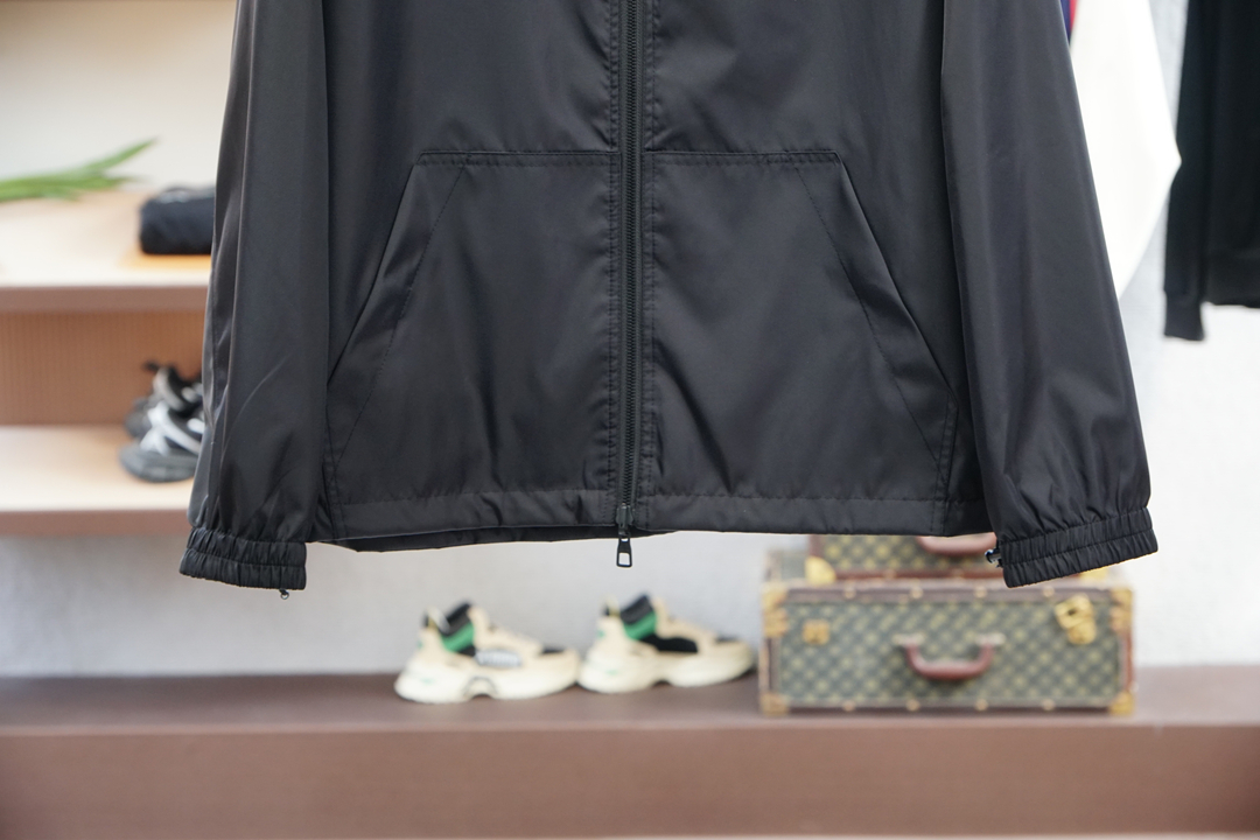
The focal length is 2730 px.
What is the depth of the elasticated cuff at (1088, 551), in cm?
209.0
